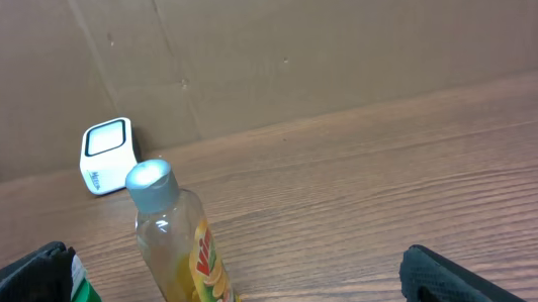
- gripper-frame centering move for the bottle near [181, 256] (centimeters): left: 4.4; down: 9.2
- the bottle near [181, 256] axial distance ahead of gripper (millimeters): 97
